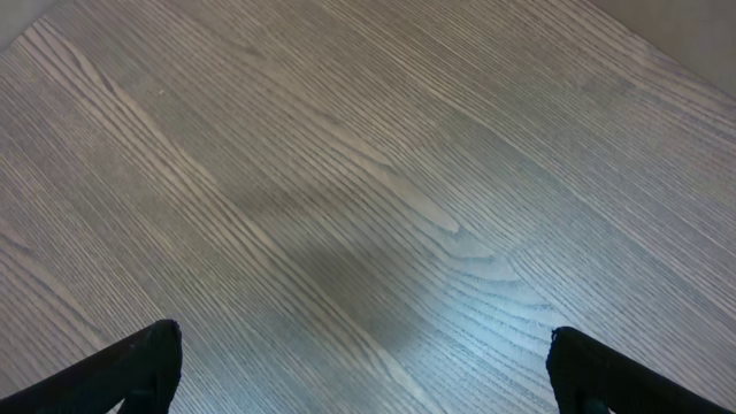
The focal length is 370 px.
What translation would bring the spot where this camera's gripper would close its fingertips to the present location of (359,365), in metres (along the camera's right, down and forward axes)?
(-0.008, 0.097, 0.216)

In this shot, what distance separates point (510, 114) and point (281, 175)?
21.9 cm

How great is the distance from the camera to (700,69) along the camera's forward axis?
0.329 metres

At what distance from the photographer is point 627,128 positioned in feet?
1.108

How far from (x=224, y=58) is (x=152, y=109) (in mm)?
87

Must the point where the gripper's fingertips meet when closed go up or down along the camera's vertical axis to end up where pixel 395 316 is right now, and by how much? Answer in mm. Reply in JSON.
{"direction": "down", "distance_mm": 58}

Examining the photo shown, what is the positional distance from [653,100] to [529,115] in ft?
0.379

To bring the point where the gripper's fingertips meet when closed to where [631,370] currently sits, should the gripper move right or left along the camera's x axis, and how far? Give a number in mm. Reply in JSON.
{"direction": "right", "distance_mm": 50}

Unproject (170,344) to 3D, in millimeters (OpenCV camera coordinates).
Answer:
(-48, 33, 90)

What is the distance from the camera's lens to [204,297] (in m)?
0.328

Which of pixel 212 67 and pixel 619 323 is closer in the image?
pixel 619 323

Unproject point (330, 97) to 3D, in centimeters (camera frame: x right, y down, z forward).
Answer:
(-3.8, -10.6, 35.7)

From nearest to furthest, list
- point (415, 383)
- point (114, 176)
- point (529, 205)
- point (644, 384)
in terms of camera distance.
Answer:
point (644, 384) < point (415, 383) < point (529, 205) < point (114, 176)

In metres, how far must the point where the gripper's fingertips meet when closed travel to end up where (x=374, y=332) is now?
0.232

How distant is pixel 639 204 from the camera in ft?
1.067

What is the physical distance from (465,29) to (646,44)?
17.1cm

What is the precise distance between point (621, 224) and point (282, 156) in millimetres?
308

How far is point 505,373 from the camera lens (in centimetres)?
30.5

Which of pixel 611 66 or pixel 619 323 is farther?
pixel 611 66

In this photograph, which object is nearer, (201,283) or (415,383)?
(415,383)

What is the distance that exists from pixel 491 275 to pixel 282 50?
291 millimetres

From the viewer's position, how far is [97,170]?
0.355 meters

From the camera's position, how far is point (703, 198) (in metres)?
0.324

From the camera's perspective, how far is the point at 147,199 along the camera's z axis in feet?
1.138

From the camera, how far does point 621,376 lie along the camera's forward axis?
2.75 inches

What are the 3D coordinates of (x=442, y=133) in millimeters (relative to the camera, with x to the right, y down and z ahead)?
(67, -69, 345)

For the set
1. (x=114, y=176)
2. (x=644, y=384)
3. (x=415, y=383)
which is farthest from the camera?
(x=114, y=176)
